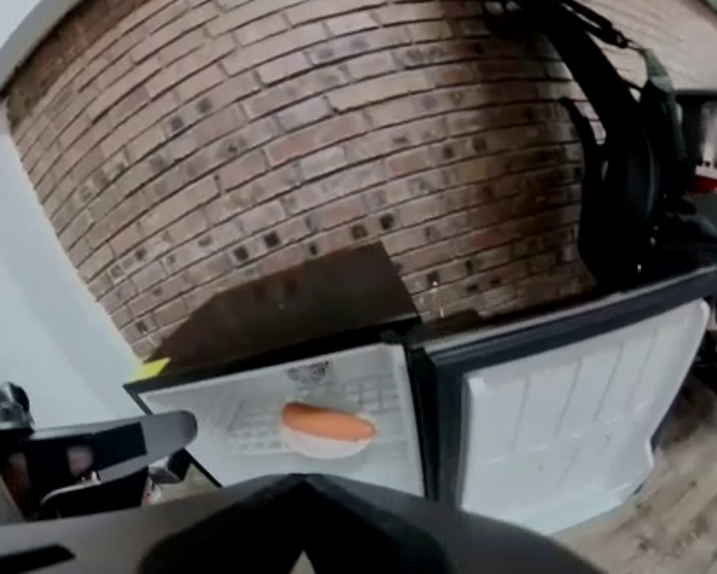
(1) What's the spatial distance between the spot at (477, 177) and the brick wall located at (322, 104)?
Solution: 403 millimetres
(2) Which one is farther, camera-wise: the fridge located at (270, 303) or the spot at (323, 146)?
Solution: the spot at (323, 146)
